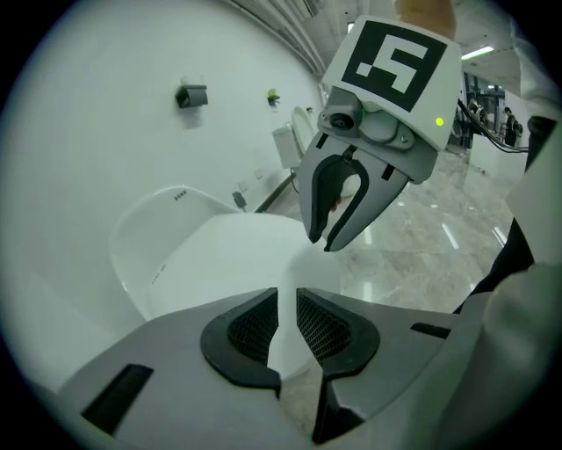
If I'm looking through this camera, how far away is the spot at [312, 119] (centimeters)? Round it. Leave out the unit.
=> 276
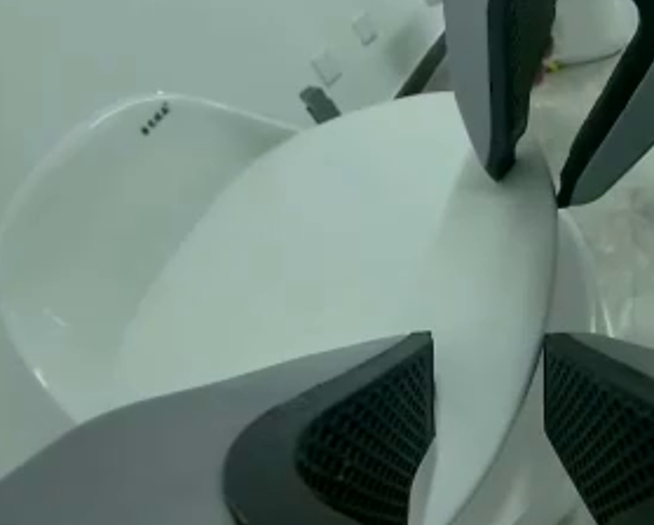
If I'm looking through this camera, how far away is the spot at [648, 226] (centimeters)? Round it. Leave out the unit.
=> 47
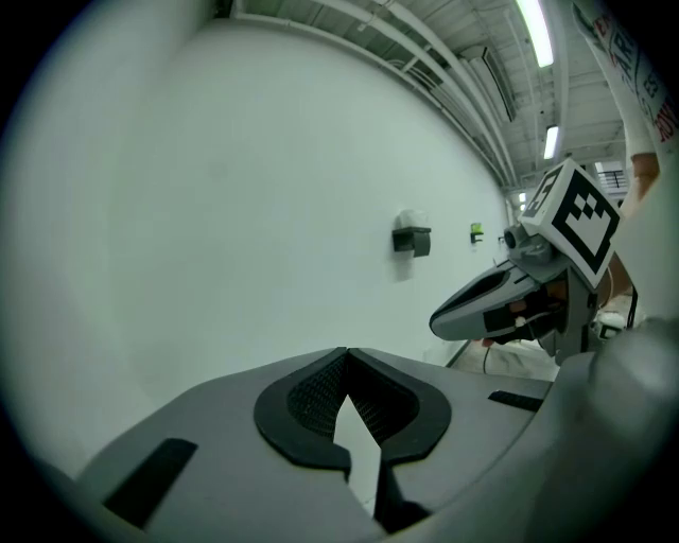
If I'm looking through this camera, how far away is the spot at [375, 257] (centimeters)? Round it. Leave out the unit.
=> 66
